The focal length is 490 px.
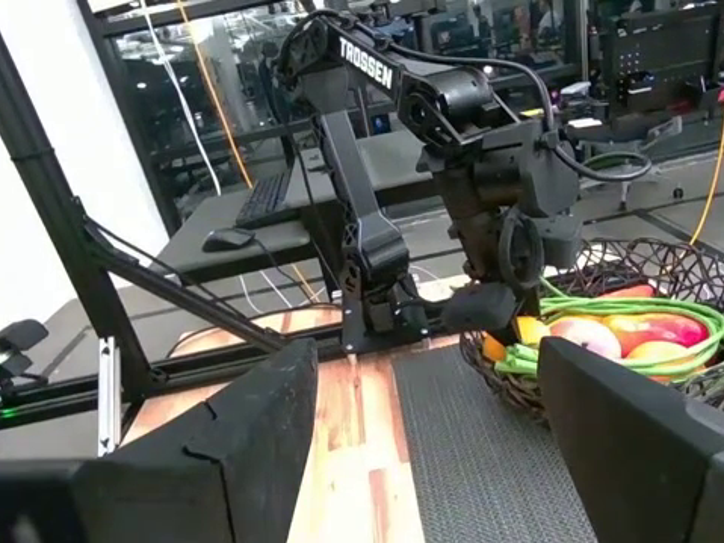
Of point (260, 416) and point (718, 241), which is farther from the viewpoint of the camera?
point (718, 241)

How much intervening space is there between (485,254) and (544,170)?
0.100m

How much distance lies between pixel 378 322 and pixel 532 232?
0.311 meters

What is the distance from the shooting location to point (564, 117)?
235.0 cm

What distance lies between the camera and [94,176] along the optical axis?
3.299 metres

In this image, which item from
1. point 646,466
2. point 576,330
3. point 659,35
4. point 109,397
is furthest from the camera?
point 659,35

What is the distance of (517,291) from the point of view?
1.440ft

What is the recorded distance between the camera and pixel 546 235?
0.446 m

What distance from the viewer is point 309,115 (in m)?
0.621

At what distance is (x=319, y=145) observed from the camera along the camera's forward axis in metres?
0.634

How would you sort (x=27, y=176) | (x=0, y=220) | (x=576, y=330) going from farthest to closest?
(x=0, y=220) → (x=27, y=176) → (x=576, y=330)

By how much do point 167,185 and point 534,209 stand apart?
3.754 m

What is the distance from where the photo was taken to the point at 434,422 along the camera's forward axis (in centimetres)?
54.2

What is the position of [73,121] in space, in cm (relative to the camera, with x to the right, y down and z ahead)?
(-181.2, -94.2, 316.3)

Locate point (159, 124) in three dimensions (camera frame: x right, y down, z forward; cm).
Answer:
(-145.4, -105.7, 360.0)

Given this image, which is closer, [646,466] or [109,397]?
[646,466]

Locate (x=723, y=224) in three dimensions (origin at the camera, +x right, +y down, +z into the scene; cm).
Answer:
(206.6, -26.8, 266.3)

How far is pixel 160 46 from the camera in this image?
11.171ft

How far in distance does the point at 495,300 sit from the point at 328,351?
0.326 meters

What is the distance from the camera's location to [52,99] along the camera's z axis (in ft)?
9.944

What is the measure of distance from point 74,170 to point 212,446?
143.04 inches

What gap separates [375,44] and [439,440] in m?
0.427

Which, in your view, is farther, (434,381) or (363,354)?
(363,354)
